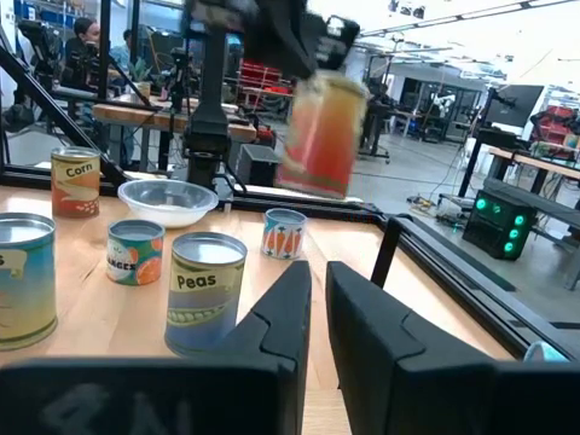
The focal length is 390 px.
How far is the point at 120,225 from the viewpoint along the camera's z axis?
1.498 ft

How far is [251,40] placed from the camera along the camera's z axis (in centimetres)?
35.8

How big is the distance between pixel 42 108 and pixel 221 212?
34.8cm

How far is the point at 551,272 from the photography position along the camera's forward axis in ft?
10.571

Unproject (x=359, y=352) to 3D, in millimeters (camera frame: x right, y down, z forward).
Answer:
(14, 27, 79)

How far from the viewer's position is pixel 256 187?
2.786 feet

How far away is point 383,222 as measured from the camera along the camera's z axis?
792 mm

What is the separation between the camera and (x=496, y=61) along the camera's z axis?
4858 millimetres

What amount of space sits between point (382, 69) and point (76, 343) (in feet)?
17.924

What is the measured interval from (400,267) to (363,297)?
56.8 centimetres

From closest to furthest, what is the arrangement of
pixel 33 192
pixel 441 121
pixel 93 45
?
pixel 33 192 → pixel 93 45 → pixel 441 121

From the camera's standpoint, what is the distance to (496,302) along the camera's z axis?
53.0 centimetres

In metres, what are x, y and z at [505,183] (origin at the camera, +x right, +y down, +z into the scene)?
(1.899, -0.304, 3.478)

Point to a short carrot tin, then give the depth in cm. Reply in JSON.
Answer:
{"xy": [283, 232], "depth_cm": 56.9}

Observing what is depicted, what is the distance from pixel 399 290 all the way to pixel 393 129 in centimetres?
521.6

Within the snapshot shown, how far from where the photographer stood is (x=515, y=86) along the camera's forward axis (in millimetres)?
3537

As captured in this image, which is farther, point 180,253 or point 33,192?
point 33,192

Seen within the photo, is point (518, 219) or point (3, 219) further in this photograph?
point (518, 219)
